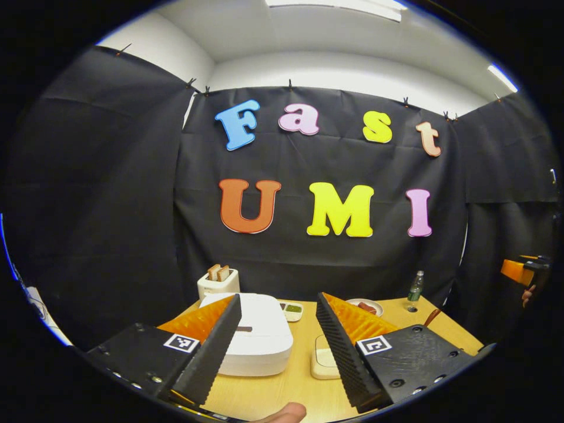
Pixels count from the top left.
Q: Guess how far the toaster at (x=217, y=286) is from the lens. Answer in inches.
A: Estimated at 24.1 in.
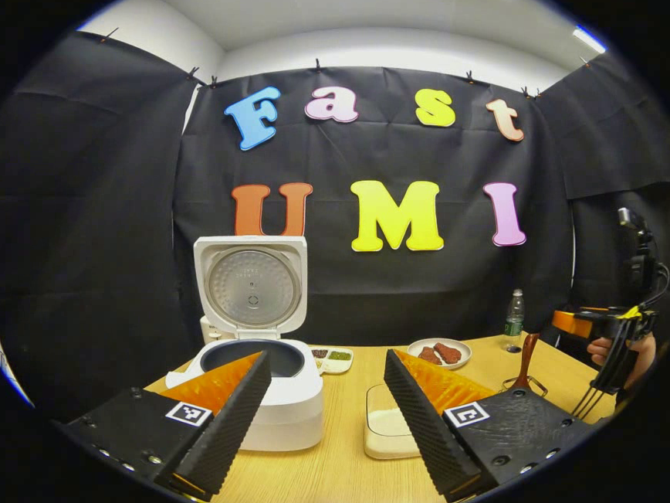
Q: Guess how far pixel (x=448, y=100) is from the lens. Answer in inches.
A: Estimated at 37.1 in.
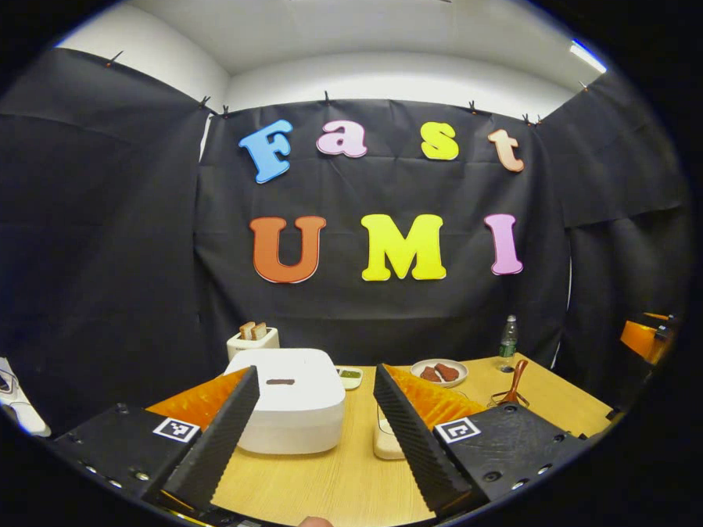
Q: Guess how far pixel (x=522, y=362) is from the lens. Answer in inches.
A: Estimated at 20.1 in.
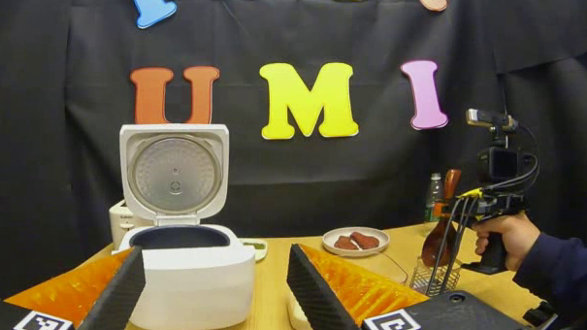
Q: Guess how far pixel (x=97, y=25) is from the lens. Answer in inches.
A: Estimated at 34.5 in.
